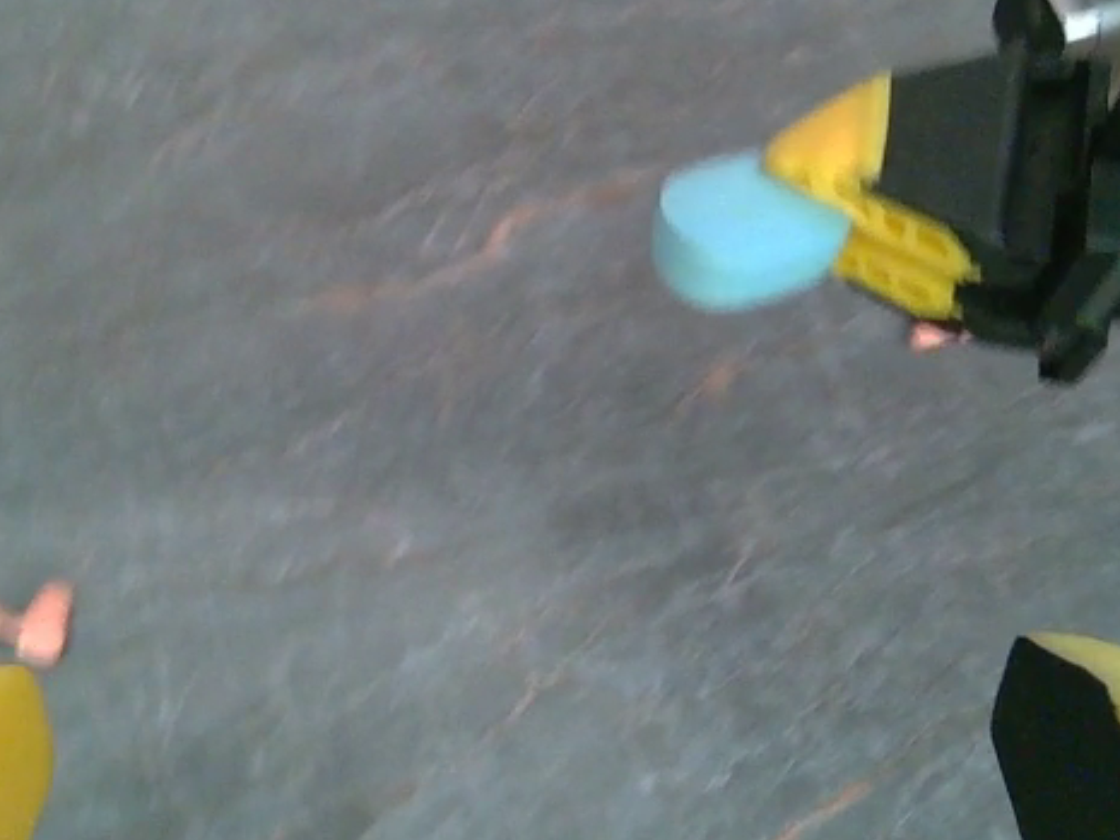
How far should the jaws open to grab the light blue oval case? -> 49 millimetres.
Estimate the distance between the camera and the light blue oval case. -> 260 millimetres.
